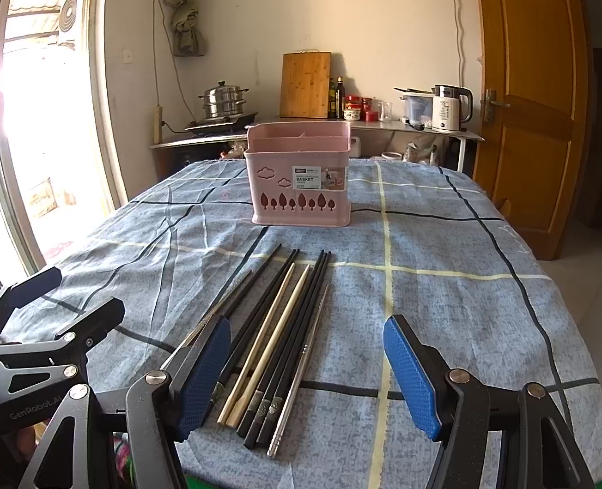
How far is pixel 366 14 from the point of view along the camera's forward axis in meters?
1.283

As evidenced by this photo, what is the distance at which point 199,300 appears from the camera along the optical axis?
28.0 centimetres

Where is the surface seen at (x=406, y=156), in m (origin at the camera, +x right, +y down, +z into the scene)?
(0.613, -0.517, 1.526)

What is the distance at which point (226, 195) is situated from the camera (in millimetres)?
532

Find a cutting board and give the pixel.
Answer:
[304, 84]

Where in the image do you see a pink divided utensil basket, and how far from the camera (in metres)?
(300, 179), 0.385 metres

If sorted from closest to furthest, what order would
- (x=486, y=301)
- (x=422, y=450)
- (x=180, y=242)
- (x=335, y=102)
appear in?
(x=422, y=450) → (x=486, y=301) → (x=180, y=242) → (x=335, y=102)

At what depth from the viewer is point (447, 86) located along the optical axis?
106.8cm

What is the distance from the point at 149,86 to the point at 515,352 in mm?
1924

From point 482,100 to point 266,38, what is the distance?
136.3cm

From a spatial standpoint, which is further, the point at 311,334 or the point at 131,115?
the point at 131,115

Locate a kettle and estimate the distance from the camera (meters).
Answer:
(450, 107), 1.093 meters

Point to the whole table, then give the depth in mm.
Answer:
[454, 307], 246 mm

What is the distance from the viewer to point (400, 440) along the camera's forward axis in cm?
14.5

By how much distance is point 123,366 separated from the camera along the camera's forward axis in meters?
0.200

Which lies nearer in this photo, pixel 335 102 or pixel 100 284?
pixel 100 284

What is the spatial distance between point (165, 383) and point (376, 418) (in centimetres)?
15.1

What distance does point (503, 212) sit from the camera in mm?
1360

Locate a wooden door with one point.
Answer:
(524, 75)

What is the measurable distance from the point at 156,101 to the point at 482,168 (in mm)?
1949

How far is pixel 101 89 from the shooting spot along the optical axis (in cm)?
107.8

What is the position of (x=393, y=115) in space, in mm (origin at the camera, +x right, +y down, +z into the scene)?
(569, -800, 1568)
